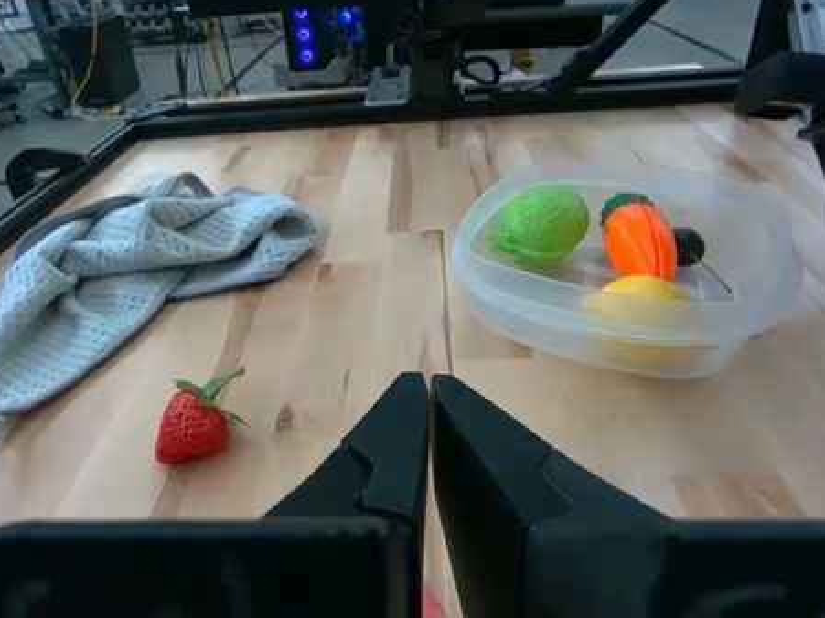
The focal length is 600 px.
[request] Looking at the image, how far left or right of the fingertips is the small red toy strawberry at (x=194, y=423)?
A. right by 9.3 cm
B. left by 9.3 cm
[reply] B
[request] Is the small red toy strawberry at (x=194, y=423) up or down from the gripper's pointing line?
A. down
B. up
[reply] A
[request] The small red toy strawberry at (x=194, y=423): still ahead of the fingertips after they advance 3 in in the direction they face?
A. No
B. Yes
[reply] B
